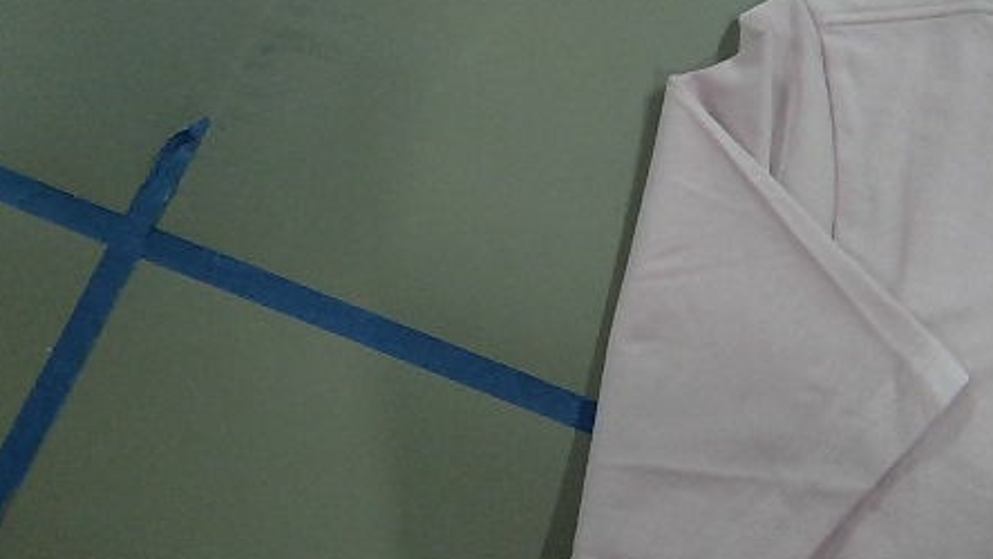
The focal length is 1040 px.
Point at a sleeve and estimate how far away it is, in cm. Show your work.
Position in the image: (768, 381)
Endpoints: (608, 343), (941, 413)
Span in pixels = √((941 − 608)² + (413 − 343)²) = 340 px
Actual span ≈ 11.1 cm
Depth = focal length × actual span / span in pixels = 1040 × 11.1 / 340 = 34.0 cm
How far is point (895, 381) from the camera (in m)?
0.34
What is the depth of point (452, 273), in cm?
32.7
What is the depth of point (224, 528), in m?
0.29
